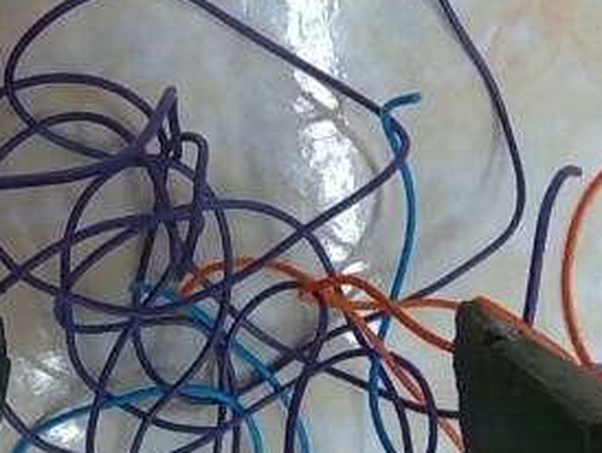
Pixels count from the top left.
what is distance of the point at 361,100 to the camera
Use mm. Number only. 197
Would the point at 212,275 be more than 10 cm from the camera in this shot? Yes.
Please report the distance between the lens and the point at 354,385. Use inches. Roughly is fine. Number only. 8
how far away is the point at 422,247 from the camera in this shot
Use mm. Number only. 212
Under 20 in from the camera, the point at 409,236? Yes.
